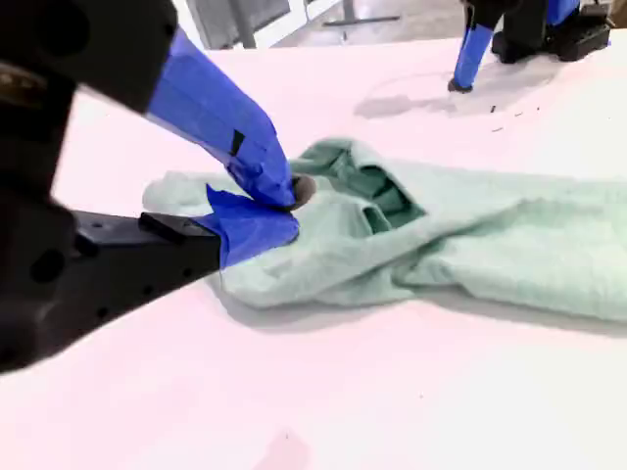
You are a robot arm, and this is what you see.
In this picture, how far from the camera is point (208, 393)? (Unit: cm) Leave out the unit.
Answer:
17.7
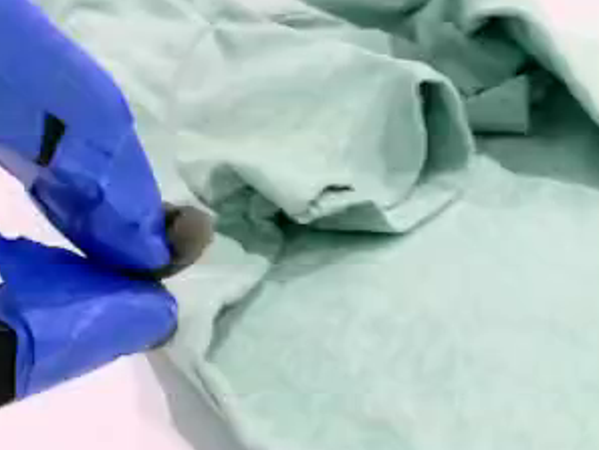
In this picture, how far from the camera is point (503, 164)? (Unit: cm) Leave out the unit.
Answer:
24.1
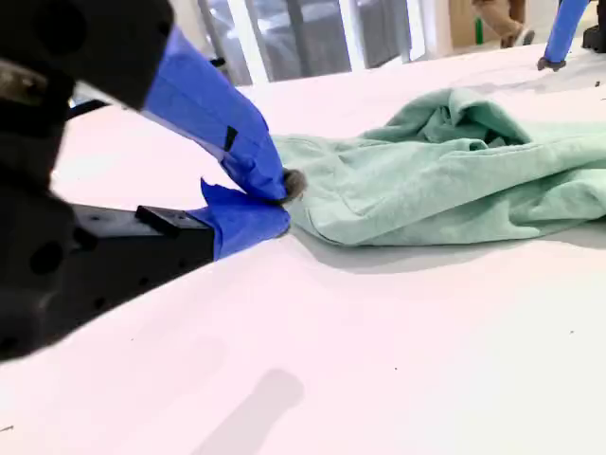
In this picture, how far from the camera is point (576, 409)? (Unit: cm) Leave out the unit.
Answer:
10.6
